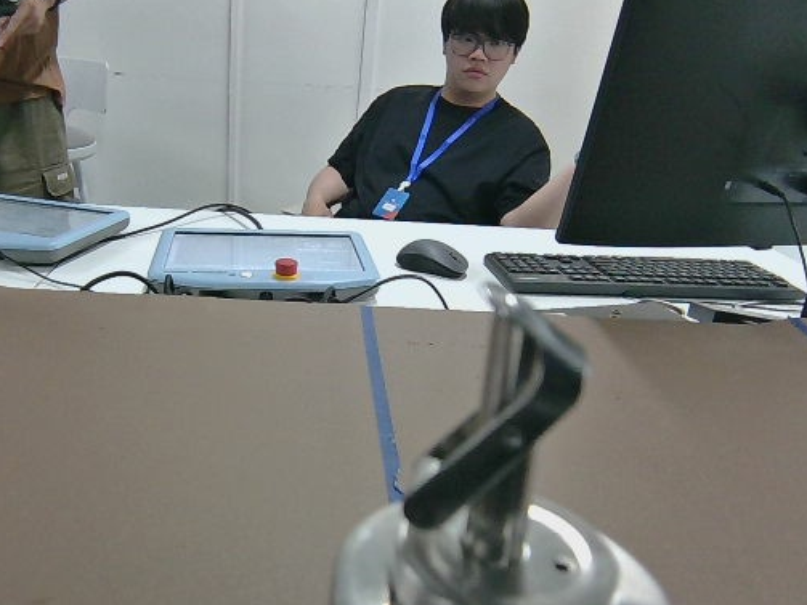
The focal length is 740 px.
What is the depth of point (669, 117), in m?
0.721
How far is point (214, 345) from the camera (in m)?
0.570
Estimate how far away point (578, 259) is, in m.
1.135
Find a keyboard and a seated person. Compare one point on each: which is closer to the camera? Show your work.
Keyboard: pixel (639, 275), depth: about 107.6 cm
Seated person: pixel (456, 143), depth: about 173.9 cm
Comparison: 107.6 < 173.9
Closer: keyboard
